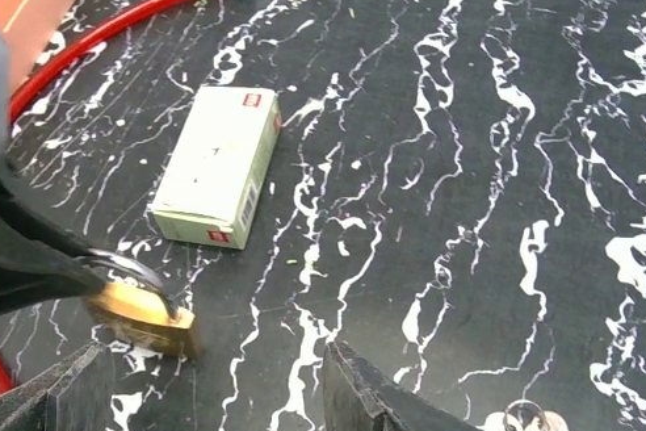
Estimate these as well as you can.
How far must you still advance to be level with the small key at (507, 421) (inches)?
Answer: ~2.0 inches
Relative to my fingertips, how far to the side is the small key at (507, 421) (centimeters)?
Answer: Right 14.5 centimeters
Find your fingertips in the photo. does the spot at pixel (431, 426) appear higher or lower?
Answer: Lower
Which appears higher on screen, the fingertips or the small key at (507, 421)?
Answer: The fingertips
